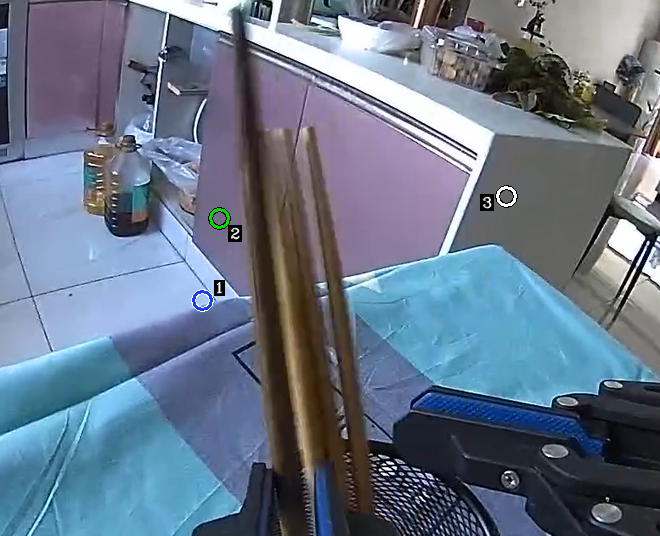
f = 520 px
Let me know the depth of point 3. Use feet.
Approximately 2.6 feet.

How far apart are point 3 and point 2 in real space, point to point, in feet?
Approximately 2.8 feet.

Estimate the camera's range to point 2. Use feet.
Approximately 4.6 feet.

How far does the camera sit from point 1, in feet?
Approximately 5.0 feet.

